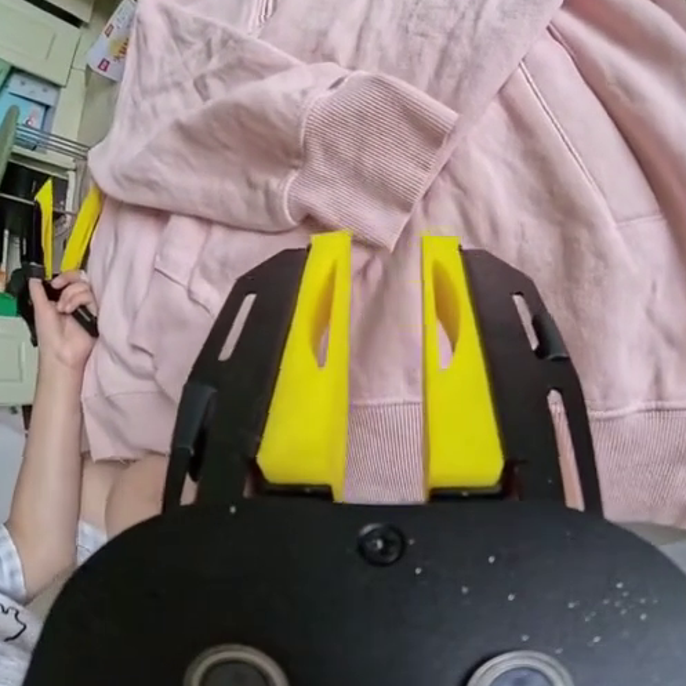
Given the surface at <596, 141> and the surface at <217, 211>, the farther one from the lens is the surface at <217, 211>.
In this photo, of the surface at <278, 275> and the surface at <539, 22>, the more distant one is the surface at <539, 22>.
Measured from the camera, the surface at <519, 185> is 7.9in away.
